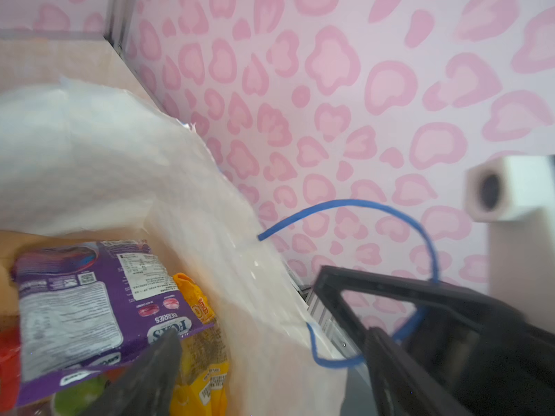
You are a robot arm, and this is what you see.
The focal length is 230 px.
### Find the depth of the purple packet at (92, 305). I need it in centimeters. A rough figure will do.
The camera is separated from the purple packet at (92, 305) by 20 cm.

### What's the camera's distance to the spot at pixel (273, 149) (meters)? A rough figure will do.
The spot at pixel (273, 149) lies at roughly 0.49 m from the camera.

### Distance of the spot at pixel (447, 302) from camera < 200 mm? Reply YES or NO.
YES

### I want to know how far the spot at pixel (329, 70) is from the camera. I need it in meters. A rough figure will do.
The range from the camera to the spot at pixel (329, 70) is 0.38 m.

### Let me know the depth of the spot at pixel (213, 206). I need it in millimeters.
From the lens, the spot at pixel (213, 206) is about 213 mm away.

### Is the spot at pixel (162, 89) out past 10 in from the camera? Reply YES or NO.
YES

